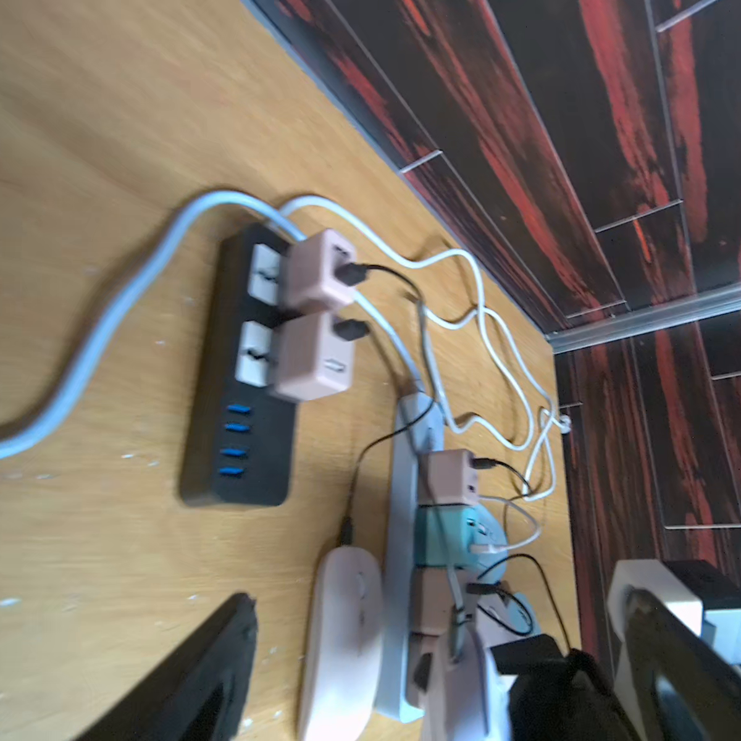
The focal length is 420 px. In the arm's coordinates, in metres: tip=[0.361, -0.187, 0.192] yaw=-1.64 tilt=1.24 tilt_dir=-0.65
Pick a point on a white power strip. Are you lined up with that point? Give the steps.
White power strip: at (403, 512)
Going straight down, the gripper lands at: (89, 600)
Error right in the picture: about 0.189 m
Error up in the picture: about 0.054 m
Picture right, in the arm's axes = (cos(yaw), sin(yaw)) = (cos(-1.64), sin(-1.64)) = (-0.069, -0.998)
Picture up, in the arm's axes = (-sin(yaw), cos(yaw)) = (0.998, -0.069)
Move = error right * picture right + error up * picture up = 0.189 * (-0.069, -0.998) + 0.054 * (0.998, -0.069) = (0.041, -0.192) m
Target = tip + move = (0.361, -0.187) + (0.041, -0.192) = (0.402, -0.379) m
Length of the move = sqrt(0.041^2 + (-0.192)^2) = 0.196 m
Lined up (within 0.02 m)? 0.196 >= 0.02, so no
